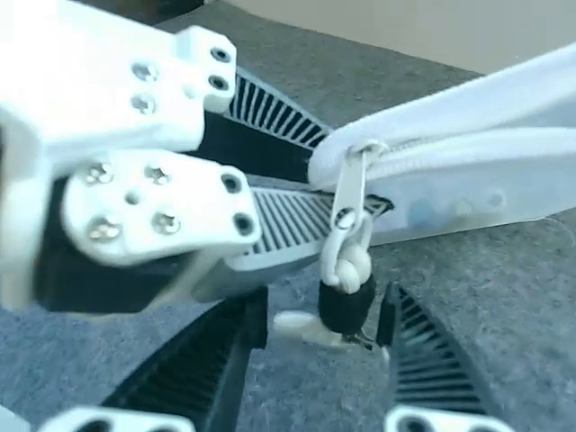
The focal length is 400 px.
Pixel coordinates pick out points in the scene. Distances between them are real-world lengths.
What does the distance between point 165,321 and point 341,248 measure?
0.176 m

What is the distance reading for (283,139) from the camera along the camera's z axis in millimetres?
152

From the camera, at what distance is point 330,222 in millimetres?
132

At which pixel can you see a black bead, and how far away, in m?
[346,309], 0.122 m

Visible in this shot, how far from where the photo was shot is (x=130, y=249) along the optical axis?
0.085 metres

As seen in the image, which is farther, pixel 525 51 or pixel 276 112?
pixel 525 51

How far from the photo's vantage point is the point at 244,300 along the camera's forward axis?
0.387 feet

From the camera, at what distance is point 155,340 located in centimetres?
25.1

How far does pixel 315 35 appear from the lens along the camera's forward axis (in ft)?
1.898

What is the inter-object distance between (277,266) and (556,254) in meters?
0.244

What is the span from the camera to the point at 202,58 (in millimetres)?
127

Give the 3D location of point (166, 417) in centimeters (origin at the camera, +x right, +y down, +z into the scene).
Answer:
(-2.4, 3.6, 7.4)

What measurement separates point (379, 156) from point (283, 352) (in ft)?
0.481

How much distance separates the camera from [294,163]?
0.162 metres

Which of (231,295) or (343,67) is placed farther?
(343,67)

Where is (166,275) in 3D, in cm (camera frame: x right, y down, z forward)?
(-3.1, 1.4, 9.5)

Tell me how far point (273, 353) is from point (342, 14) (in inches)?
19.62

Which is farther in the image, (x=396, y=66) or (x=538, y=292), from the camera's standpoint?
(x=396, y=66)
